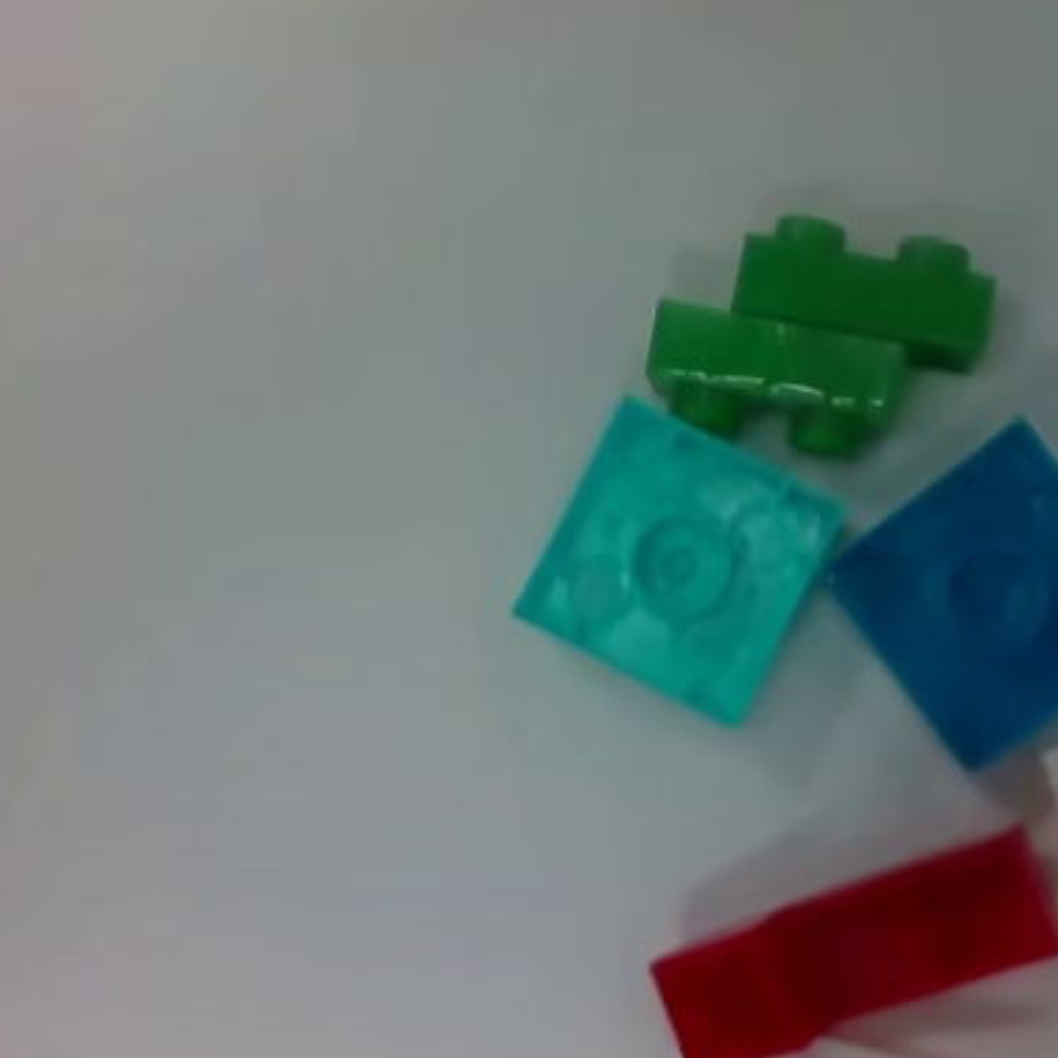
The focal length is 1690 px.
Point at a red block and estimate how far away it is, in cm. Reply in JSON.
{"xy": [933, 925], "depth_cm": 20.7}
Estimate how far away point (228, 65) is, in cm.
23.2
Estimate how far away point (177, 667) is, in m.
0.225
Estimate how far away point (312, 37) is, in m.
0.231
